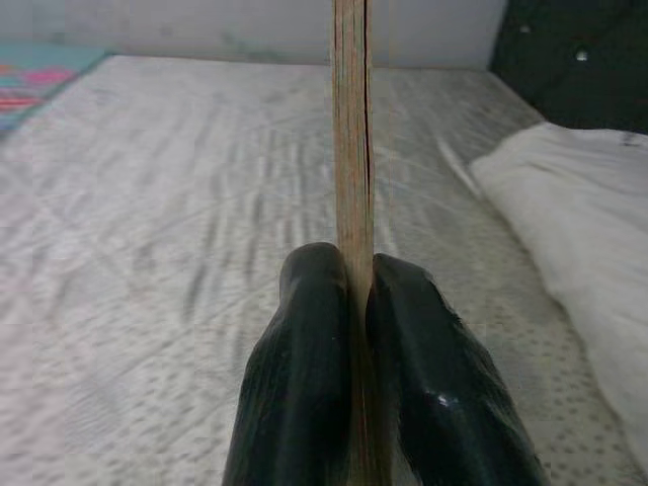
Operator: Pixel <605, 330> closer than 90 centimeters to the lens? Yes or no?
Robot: Yes
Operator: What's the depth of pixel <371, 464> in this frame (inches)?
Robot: About 3.4 inches.
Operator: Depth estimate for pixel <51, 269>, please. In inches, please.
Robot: It's about 21.3 inches away.
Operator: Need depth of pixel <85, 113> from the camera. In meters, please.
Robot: It's about 0.903 meters away.
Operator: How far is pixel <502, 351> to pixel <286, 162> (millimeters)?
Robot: Somewhere around 501 millimeters.
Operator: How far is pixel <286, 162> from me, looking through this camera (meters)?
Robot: Its depth is about 0.794 meters.
